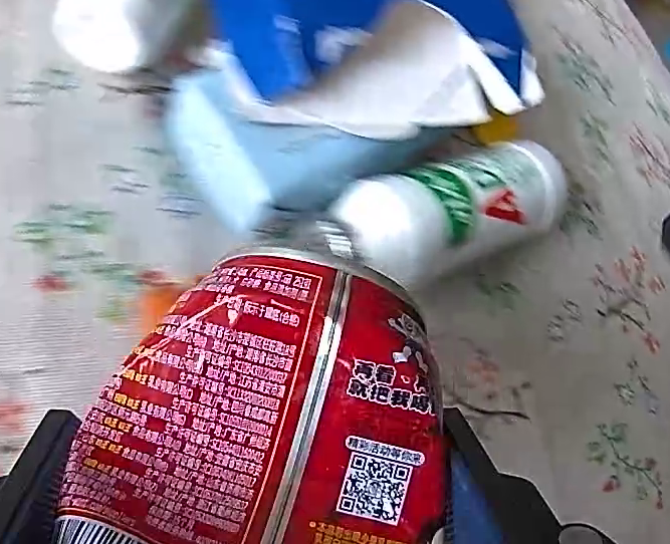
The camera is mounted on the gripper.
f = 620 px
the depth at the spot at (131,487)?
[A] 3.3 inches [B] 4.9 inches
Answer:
A
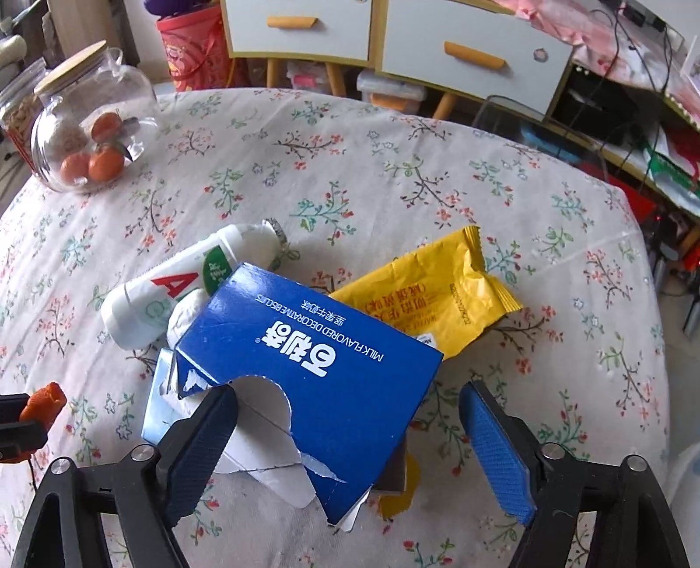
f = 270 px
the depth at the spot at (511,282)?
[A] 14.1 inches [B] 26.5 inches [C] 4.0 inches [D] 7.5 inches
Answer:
D
